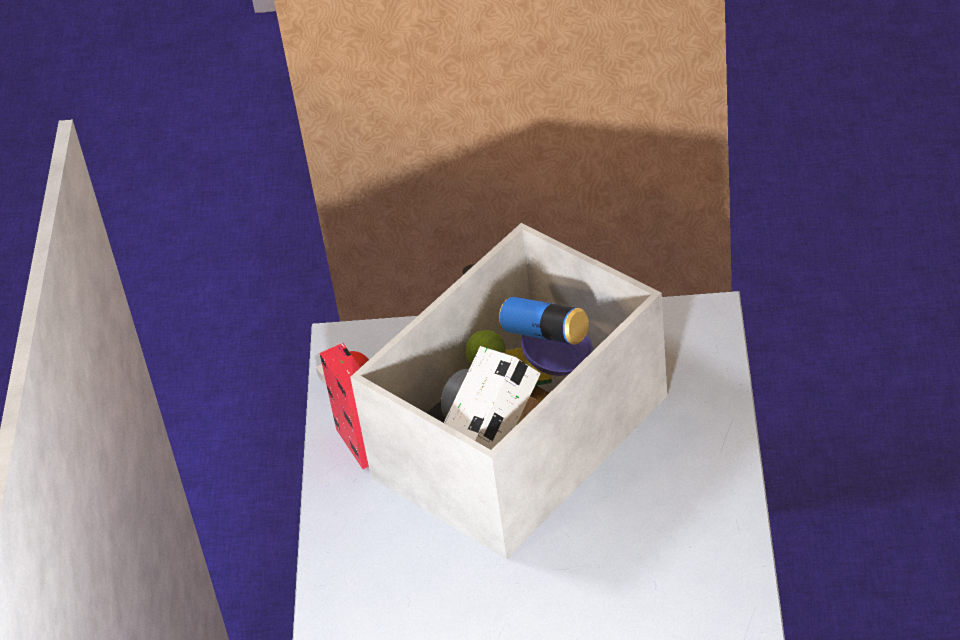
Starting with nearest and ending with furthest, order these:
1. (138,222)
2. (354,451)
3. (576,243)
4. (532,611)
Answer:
(532,611), (354,451), (576,243), (138,222)

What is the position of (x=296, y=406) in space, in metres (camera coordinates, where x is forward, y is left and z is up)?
(4.663, 0.387, -0.182)

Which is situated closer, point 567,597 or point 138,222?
point 567,597

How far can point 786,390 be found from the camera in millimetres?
4558

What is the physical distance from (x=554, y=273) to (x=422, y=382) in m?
0.259

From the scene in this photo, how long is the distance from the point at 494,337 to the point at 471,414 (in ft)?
0.752

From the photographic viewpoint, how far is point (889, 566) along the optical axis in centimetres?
421.9

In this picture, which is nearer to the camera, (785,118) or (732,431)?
(732,431)

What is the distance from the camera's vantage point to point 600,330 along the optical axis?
3308 millimetres

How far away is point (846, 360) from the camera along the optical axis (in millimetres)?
4600

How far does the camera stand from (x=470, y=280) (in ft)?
10.587

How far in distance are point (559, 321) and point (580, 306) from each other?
0.450ft

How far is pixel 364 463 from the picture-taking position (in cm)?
326.6

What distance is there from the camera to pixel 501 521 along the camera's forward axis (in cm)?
307.0

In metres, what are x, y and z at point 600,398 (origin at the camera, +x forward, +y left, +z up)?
(3.148, -0.172, -0.112)

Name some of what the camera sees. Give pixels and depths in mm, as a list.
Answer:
- box [491,397]: 3044 mm

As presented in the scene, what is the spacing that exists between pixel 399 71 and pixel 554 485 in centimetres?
77.3

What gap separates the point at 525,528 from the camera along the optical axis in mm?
3135
